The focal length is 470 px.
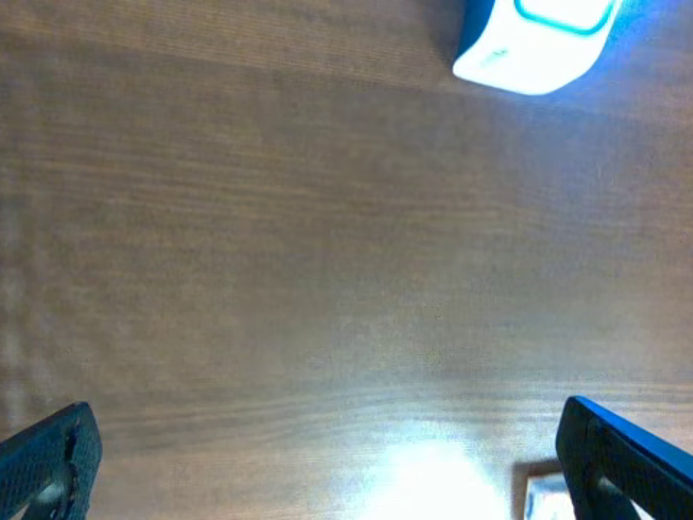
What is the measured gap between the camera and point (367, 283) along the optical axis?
14.33 inches

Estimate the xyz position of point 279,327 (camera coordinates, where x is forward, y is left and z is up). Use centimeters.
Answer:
(34.9, 5.0, -5.0)

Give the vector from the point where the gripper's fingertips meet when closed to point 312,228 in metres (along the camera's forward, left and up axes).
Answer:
(0.253, 0.022, 0.057)

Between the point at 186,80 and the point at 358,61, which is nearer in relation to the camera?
the point at 186,80

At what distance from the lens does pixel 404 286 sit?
1.222ft

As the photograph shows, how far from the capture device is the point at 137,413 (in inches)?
12.92

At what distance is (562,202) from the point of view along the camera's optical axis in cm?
40.3

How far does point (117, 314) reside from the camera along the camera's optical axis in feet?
1.044

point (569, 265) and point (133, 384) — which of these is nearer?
point (133, 384)

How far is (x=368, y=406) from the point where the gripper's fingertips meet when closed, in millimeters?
292

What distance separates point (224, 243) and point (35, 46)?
0.562ft

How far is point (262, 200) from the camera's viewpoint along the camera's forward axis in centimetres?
33.6

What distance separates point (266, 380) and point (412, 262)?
0.474ft

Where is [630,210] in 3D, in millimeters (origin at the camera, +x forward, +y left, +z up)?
(423, -253, 45)

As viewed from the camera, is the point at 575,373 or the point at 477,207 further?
the point at 575,373

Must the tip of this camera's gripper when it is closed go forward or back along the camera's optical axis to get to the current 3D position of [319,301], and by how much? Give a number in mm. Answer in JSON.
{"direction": "forward", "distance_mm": 260}

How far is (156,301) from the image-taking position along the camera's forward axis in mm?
324

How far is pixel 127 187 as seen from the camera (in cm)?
31.2

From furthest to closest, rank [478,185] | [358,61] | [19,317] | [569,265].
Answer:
[569,265], [478,185], [358,61], [19,317]

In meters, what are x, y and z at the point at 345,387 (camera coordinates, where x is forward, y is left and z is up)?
(0.368, 0.001, -0.100)

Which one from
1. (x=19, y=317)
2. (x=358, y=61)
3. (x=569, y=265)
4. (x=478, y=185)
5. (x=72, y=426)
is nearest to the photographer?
(x=72, y=426)

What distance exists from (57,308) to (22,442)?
27.3 centimetres

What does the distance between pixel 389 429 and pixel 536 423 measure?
0.459 feet

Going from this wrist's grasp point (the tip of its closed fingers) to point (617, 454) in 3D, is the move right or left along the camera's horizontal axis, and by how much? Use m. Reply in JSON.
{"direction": "right", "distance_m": 0.048}

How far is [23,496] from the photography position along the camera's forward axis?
74 millimetres

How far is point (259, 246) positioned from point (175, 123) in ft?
0.333

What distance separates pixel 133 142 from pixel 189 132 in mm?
38
